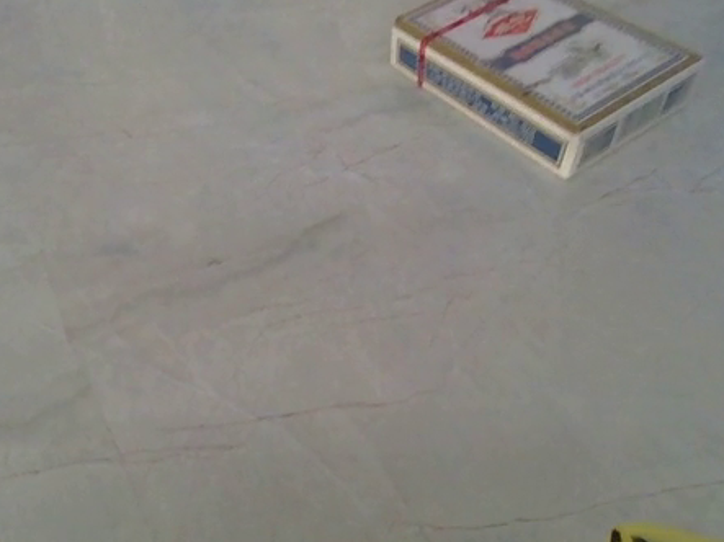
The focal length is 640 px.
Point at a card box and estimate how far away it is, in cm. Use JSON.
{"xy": [543, 64], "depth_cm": 21.8}
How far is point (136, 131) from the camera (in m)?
0.250
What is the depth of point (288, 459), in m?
0.162
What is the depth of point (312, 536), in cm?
15.0
